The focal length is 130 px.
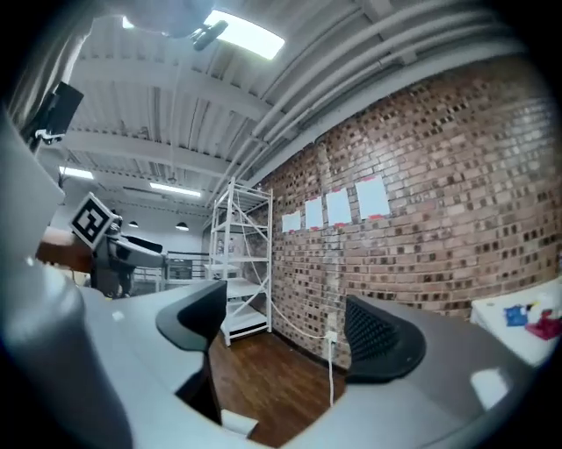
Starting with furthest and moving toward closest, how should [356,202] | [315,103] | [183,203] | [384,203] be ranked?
[183,203] → [315,103] → [356,202] → [384,203]

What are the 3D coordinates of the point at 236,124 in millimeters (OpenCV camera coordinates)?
(-699, -1495, 1736)

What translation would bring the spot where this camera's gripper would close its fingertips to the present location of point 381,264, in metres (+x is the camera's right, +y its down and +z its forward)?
(0.680, 0.245, 0.643)

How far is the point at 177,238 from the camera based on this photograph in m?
4.562

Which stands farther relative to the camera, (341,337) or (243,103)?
(243,103)

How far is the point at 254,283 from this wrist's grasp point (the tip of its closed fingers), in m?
2.053

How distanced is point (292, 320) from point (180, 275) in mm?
5005

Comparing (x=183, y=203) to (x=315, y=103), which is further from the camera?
(x=183, y=203)

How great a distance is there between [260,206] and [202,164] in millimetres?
1492

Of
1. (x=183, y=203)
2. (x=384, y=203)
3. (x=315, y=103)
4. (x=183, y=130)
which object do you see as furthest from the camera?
(x=183, y=203)

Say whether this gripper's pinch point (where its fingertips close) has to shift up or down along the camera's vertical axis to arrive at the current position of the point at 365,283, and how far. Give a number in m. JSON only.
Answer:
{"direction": "down", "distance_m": 0.401}

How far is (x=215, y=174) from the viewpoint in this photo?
2506 mm

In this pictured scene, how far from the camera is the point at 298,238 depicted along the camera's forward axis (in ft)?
4.600

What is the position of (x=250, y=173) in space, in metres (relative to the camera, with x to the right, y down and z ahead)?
(-0.682, -1.038, 2.783)

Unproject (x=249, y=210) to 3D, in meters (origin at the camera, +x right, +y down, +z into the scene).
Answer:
(-0.584, -0.189, 2.379)

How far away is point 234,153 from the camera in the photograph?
2425 millimetres

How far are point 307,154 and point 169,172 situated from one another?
350.4cm

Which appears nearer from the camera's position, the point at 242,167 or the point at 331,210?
the point at 331,210

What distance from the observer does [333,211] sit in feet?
3.664

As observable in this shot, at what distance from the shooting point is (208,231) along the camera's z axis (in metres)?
4.942

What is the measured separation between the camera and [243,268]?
91.80 inches

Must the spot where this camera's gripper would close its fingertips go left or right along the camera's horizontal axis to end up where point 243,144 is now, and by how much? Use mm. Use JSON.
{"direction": "left", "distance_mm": 539}

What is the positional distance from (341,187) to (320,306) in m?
1.074

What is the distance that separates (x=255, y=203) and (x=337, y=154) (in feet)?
4.456

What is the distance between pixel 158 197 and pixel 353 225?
5.243 meters

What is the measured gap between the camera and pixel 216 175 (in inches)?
99.87

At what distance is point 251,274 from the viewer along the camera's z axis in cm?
207.9
